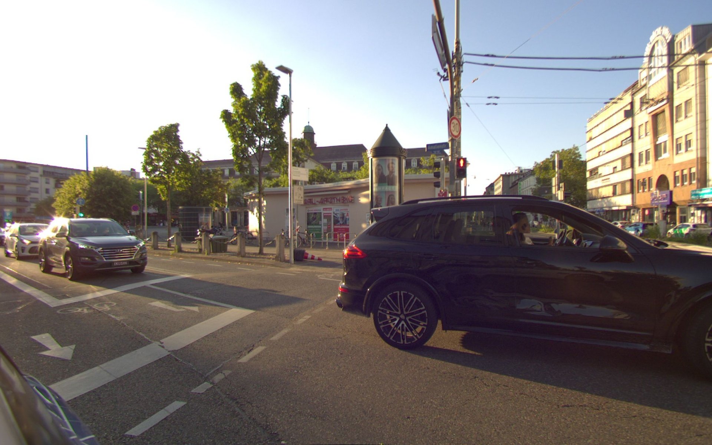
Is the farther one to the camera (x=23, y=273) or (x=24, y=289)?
(x=23, y=273)

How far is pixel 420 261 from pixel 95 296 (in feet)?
23.4

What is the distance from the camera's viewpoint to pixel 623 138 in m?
50.2

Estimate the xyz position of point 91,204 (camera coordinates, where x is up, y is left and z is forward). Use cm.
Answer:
(172, 2667, 3800)

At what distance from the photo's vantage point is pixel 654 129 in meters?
42.6

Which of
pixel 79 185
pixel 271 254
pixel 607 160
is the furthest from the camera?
pixel 607 160

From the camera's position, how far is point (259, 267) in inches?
520

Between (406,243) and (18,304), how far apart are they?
7.62m

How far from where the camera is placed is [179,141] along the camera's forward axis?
74.0ft

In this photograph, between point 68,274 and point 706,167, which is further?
point 706,167

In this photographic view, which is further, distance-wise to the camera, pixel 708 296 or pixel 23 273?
pixel 23 273

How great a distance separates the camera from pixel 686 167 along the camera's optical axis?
3715 centimetres

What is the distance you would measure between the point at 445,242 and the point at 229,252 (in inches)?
648

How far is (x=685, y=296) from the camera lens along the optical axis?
318 cm

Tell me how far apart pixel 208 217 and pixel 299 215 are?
7.46m

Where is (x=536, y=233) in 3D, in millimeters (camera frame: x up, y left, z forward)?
(-159, -2422, 4820)

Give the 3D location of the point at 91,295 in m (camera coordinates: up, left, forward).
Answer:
(-1.53, 5.49, 7.85)

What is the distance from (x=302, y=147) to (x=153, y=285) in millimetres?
28545

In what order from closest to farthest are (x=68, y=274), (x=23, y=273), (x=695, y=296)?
(x=695, y=296)
(x=68, y=274)
(x=23, y=273)

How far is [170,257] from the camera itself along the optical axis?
18.2 meters

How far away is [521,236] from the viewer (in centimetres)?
421

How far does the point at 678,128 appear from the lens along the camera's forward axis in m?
38.5

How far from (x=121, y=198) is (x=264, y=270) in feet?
115
